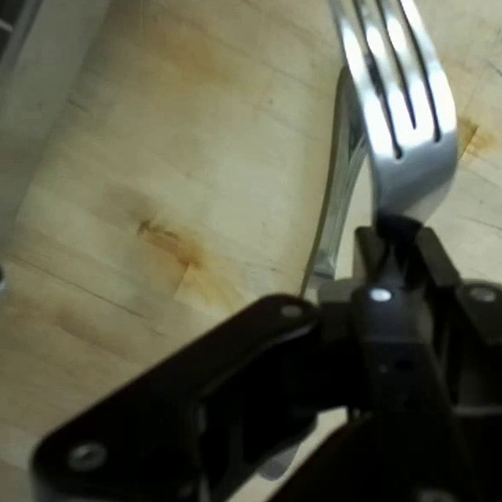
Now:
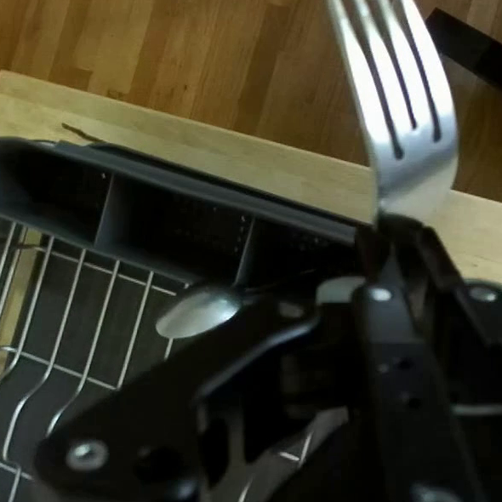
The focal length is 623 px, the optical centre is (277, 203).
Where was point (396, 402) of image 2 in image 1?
on the gripper
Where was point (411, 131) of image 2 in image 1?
moved
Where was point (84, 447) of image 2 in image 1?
on the gripper
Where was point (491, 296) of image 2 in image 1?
on the gripper
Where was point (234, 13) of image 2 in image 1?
out of view
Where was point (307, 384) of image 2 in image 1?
on the gripper
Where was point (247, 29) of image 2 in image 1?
out of view
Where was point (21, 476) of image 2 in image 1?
on the gripper
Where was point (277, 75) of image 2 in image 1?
out of view
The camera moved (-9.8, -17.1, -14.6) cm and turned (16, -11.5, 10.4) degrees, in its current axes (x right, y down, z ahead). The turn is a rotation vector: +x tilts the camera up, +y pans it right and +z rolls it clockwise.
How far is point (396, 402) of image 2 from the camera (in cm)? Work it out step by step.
Match in image 1: it moves with the camera, so can't triangulate
Depth ≈ 8.8 cm
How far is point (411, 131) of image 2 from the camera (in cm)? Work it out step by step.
Match in image 1: it moved, so can't triangulate
Depth ≈ 14.5 cm
